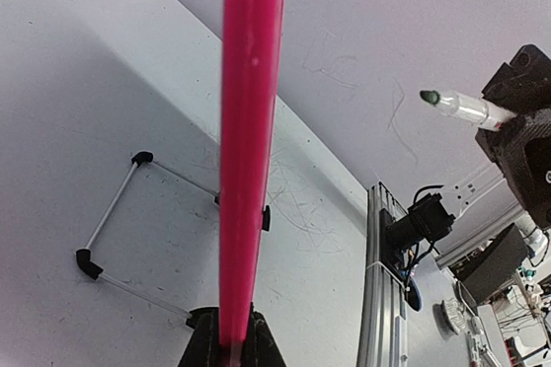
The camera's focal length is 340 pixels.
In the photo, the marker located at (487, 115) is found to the right of the gripper.
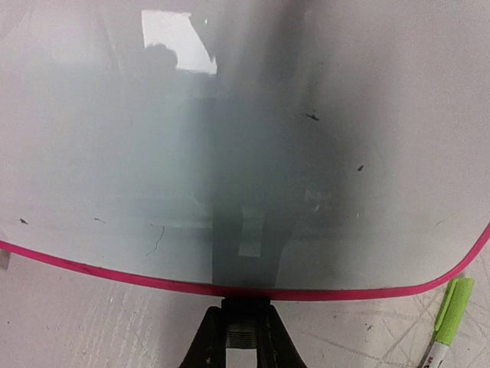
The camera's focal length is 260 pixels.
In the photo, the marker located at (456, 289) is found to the right of the gripper.
